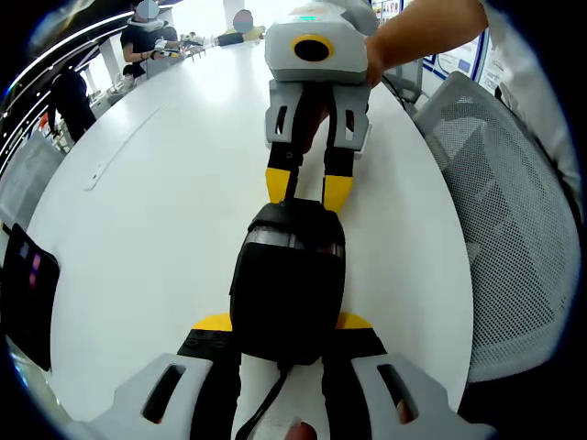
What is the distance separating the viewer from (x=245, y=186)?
7.91 inches

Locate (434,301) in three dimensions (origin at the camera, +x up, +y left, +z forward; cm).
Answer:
(-7.6, -14.0, 13.4)

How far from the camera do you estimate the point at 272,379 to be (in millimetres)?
108

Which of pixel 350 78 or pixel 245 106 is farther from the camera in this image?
pixel 245 106

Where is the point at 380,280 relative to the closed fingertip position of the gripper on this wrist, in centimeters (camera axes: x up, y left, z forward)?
(0.7, -7.6, 3.3)

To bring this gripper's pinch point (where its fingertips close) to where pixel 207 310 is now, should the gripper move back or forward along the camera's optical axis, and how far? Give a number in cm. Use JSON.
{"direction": "forward", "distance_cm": 2.2}

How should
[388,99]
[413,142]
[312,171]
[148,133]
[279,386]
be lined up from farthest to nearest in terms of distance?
1. [388,99]
2. [148,133]
3. [413,142]
4. [312,171]
5. [279,386]

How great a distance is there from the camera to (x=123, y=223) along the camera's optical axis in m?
0.182

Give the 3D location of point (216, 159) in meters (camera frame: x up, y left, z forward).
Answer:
(0.078, 0.089, 0.226)

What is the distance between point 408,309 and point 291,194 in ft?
0.481

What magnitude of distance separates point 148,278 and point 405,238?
258mm

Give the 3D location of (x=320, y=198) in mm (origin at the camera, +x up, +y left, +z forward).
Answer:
(23, -33, 191)

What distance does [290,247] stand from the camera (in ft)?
0.210

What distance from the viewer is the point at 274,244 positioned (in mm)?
65

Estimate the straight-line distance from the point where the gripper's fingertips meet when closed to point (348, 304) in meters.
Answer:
0.052

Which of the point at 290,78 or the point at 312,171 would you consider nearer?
the point at 290,78

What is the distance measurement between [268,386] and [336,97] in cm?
23.5

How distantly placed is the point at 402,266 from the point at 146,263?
0.820 ft

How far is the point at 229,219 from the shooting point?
0.181 m

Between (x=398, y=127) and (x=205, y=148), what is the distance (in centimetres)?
31.5

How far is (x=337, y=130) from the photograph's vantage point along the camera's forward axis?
141mm

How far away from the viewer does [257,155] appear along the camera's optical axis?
0.744 feet

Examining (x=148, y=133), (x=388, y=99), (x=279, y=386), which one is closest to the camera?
(x=279, y=386)

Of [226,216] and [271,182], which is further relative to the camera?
[226,216]

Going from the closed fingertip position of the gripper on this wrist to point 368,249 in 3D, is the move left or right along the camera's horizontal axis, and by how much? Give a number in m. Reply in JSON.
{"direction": "right", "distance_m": 0.069}

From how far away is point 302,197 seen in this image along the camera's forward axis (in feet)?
0.631
